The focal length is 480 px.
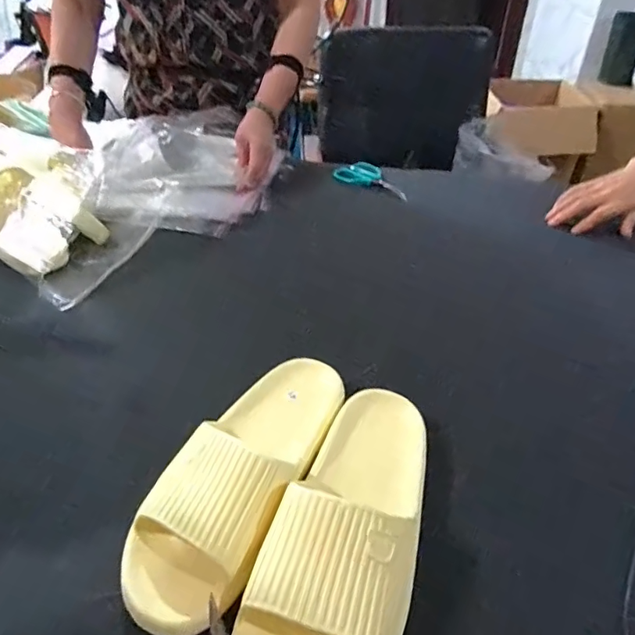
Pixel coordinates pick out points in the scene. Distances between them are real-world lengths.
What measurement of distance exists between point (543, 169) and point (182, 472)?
1.329 meters

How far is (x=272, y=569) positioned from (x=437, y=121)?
141.5 cm

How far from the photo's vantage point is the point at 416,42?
1374 millimetres

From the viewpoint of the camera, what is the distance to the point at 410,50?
4.555ft

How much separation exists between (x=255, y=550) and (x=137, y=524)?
0.099m

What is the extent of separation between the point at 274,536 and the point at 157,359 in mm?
366

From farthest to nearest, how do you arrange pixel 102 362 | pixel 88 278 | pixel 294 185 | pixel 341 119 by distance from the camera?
pixel 341 119 → pixel 294 185 → pixel 88 278 → pixel 102 362

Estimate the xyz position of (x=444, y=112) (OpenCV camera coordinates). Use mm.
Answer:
(374, -605, 1437)

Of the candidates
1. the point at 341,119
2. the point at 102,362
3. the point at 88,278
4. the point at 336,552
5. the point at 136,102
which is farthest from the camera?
the point at 341,119

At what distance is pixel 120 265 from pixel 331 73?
108.0 cm

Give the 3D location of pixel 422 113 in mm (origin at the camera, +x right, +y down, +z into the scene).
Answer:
(313, -610, 1454)

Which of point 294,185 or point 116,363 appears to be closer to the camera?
point 116,363

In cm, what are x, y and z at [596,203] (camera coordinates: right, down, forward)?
(43.2, -17.7, 75.8)

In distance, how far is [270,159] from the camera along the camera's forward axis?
2.888 feet

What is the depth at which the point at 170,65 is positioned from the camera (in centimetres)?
91.1

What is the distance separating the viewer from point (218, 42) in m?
0.899

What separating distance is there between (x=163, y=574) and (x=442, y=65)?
145.7cm

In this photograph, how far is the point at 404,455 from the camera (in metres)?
0.412

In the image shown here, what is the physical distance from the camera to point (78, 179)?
64.2 centimetres

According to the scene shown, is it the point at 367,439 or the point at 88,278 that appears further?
the point at 88,278

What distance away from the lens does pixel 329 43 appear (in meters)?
1.427

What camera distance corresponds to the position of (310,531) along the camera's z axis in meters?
0.319

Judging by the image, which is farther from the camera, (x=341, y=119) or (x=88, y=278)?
(x=341, y=119)
